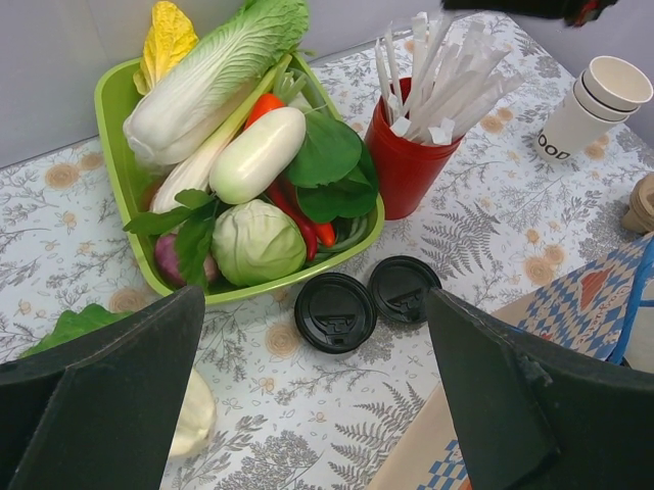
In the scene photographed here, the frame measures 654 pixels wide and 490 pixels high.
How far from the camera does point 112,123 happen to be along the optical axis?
485 mm

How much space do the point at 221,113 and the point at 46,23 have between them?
0.21 metres

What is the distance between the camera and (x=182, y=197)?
358 millimetres

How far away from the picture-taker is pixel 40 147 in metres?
0.53

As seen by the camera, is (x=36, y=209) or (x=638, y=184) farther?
(x=638, y=184)

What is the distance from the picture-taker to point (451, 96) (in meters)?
0.41

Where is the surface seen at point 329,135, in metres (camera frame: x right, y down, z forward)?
(0.012, -0.128, 0.450)

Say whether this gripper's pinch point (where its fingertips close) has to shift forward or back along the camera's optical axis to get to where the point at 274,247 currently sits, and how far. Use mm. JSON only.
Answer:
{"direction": "forward", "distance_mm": 241}

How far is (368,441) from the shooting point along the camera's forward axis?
429 millimetres

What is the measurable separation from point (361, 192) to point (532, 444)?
397mm

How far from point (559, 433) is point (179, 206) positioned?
340 mm

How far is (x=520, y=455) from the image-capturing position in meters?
0.08

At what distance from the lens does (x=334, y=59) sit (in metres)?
0.68

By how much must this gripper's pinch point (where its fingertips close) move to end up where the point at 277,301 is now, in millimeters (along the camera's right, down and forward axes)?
(-49, 46, 333)

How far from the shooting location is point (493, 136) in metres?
0.65

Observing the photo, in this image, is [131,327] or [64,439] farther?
[131,327]

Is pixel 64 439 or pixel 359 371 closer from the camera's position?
pixel 64 439

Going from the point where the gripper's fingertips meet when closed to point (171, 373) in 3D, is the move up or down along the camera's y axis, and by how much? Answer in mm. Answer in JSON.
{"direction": "down", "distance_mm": 19}

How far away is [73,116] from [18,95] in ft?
0.21

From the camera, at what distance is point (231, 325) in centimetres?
46.3

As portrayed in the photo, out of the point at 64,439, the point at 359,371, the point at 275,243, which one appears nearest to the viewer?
the point at 64,439

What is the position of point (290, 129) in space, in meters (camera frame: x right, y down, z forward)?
(-0.030, -0.127, 0.424)

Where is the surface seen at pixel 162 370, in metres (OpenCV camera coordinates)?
(-0.044, 0.034, 0.112)

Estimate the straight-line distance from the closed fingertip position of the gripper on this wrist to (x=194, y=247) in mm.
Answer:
281

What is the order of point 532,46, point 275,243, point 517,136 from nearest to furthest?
point 275,243
point 517,136
point 532,46

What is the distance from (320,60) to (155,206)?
421 mm

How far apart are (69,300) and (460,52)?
0.49 metres
